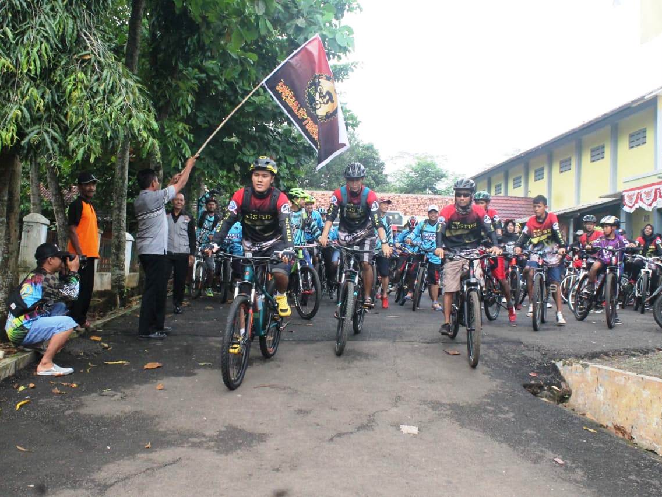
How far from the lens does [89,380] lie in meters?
4.99

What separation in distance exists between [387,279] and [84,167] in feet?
19.4

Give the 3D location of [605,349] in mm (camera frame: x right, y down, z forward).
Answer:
(3224, 1180, 6838)

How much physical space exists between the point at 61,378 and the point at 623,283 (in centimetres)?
1150

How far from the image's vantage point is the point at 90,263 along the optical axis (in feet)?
21.6

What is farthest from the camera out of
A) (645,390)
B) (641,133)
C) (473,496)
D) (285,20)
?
(641,133)

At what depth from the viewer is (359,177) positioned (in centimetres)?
729

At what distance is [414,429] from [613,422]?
6.30 feet

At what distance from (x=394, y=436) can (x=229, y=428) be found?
1.15m

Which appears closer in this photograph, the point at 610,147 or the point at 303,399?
the point at 303,399

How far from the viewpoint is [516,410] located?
188 inches

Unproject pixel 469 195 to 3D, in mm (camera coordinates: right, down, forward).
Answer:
(1707, -651, 7147)

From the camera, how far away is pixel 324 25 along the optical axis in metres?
8.35

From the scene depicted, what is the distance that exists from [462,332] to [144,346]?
4066 millimetres

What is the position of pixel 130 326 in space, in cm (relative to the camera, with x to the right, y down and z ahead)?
(-258, 100, 736)

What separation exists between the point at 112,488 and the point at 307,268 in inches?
239

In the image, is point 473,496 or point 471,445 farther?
point 471,445

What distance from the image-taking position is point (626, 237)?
2104 centimetres

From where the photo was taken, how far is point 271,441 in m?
3.80

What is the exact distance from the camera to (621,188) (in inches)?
896

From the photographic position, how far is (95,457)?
3.44 m

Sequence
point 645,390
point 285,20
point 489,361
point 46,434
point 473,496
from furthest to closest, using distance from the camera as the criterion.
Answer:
1. point 285,20
2. point 489,361
3. point 645,390
4. point 46,434
5. point 473,496

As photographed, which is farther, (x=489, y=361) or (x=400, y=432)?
(x=489, y=361)
